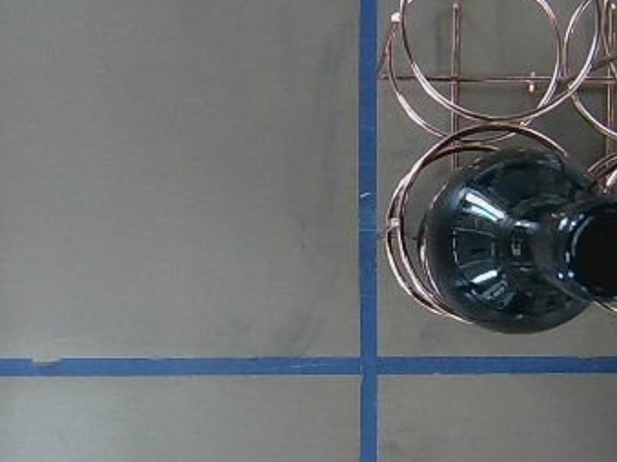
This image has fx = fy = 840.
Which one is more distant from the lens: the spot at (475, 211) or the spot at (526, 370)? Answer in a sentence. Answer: For the spot at (475, 211) versus the spot at (526, 370), the deeper object is the spot at (526, 370).
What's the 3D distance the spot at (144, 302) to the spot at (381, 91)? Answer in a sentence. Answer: Measured in 3D, the distance from the spot at (144, 302) to the spot at (381, 91) is 178 millimeters.
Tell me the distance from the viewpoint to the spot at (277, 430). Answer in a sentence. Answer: Seen from the camera, the spot at (277, 430) lies at a depth of 473 millimeters.
